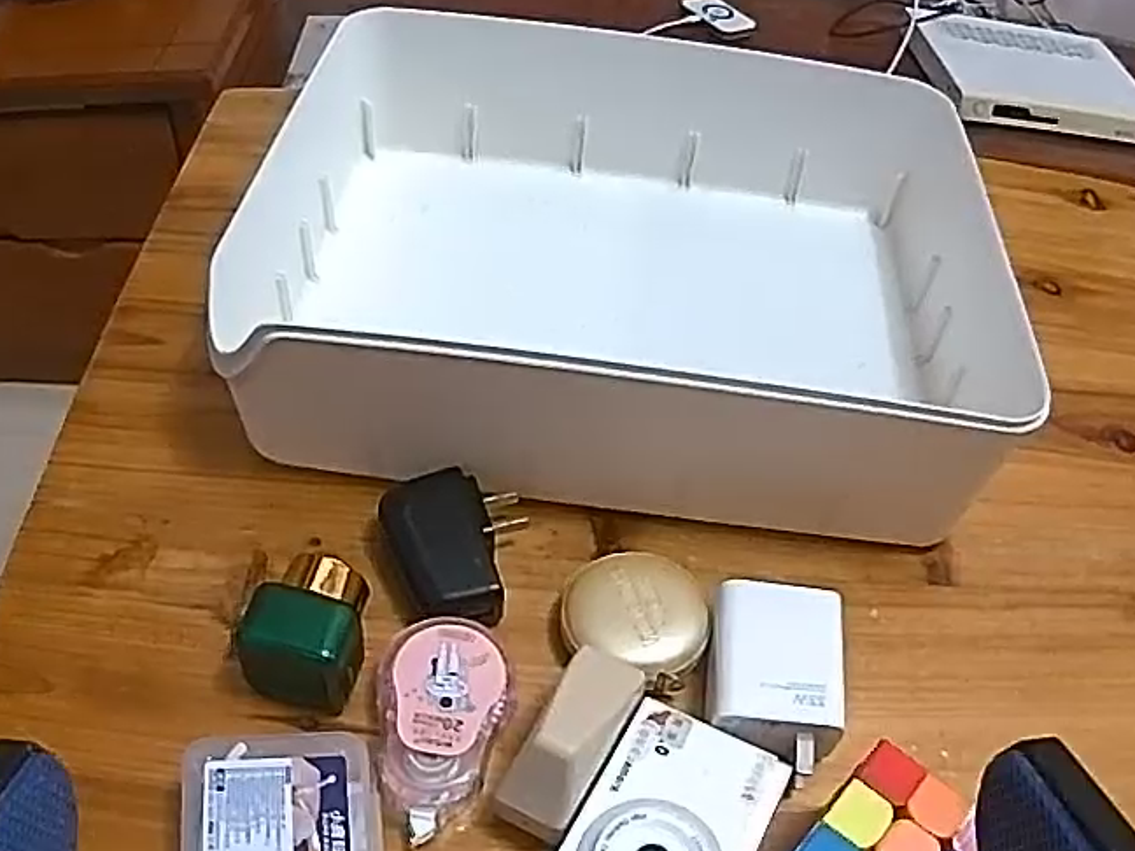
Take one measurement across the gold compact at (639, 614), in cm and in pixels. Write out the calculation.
Physical span ≈ 5.2 cm
Opposite edges: (570, 581), (704, 645)
Apparent span = √((704 - 570)² + (645 - 581)²) = 148 px
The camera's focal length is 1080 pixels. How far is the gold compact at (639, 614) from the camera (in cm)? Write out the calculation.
Depth = focal length × physical span / apparent span = 1080 × 5.2 / 148 = 37.9 cm
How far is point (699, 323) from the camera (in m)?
0.490
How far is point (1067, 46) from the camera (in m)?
1.254
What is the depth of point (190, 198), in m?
0.537
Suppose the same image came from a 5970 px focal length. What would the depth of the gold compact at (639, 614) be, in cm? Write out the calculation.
Depth = focal length × physical span / apparent span = 5970 × 5.2 / 148 = 209.8 cm
